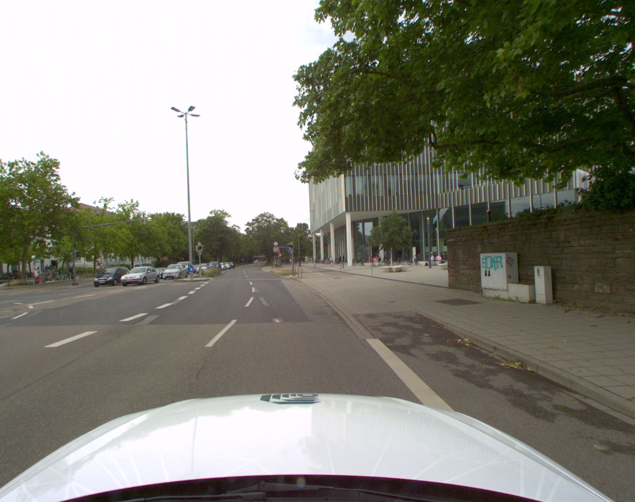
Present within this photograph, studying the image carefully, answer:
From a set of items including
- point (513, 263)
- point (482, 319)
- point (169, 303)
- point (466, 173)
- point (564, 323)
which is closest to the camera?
point (564, 323)

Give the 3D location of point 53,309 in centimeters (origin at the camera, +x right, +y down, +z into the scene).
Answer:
(-920, 200, 1147)

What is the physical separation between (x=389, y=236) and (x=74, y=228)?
31469mm

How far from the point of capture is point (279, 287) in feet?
66.2

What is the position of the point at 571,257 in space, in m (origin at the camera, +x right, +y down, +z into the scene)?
(6.06, 0.16, 9.23)

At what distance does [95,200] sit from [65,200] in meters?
13.1

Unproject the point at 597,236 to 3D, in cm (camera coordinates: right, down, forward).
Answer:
(614, -31, 855)

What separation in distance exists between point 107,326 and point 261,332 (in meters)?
3.93

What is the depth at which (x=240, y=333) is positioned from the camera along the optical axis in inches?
282

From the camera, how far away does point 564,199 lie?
946 cm

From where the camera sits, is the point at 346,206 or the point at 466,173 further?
the point at 346,206

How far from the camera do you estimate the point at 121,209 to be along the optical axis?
189 ft

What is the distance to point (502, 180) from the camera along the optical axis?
60.6ft

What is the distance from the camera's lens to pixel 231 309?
10.9 meters

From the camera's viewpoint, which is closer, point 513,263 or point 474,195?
point 513,263

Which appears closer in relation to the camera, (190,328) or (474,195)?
(190,328)

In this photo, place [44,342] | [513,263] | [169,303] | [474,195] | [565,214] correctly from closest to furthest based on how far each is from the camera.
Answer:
[44,342], [565,214], [513,263], [169,303], [474,195]

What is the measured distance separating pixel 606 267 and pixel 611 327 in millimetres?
2264

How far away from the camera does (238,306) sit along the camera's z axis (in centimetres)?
1178

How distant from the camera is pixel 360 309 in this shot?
10.5 meters

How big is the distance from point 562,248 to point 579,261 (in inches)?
21.8

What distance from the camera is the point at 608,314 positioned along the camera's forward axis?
25.3 ft

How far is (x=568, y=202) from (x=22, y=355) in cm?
1218
